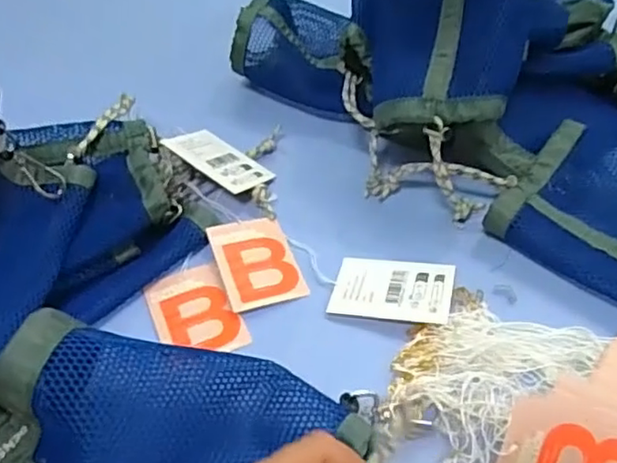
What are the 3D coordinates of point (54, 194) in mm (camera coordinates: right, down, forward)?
(-176, -25, 448)

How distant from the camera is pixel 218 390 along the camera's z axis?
0.359m

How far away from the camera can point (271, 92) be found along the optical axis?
0.609 meters

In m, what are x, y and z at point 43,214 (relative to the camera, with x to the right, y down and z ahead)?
(-0.184, -0.012, 0.448)

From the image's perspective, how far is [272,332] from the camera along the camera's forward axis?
419 millimetres

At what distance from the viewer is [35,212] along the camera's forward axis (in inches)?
17.57

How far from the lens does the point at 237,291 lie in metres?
0.436

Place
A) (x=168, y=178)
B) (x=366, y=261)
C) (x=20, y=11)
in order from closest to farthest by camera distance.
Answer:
(x=366, y=261) < (x=168, y=178) < (x=20, y=11)

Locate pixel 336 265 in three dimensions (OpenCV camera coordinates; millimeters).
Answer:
(20, 24, 457)

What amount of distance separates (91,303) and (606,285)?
0.348m

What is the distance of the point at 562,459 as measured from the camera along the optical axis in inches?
13.18

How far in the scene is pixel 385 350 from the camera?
1.324 feet

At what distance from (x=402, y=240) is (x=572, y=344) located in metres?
0.141

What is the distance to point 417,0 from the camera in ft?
1.592

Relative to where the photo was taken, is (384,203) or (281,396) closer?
(281,396)

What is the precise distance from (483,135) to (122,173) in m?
0.281

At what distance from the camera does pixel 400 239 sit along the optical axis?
0.473 metres

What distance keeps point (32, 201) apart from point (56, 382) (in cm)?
17.3

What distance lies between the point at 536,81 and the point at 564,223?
192 mm

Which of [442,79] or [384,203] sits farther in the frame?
[384,203]

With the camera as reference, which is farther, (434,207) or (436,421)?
(434,207)

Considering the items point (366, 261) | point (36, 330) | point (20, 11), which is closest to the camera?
point (36, 330)

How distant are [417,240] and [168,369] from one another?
0.210m
